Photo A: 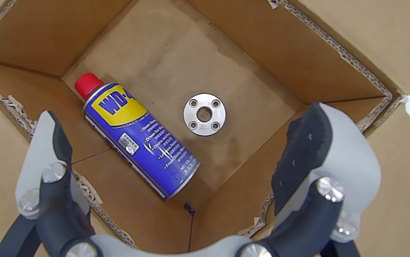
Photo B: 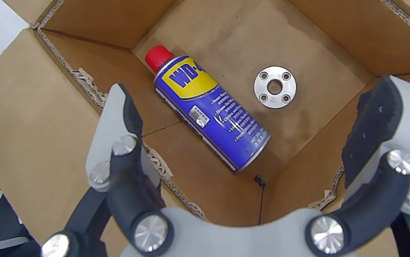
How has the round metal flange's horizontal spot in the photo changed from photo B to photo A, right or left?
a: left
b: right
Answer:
a
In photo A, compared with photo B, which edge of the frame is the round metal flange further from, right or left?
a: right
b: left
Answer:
a
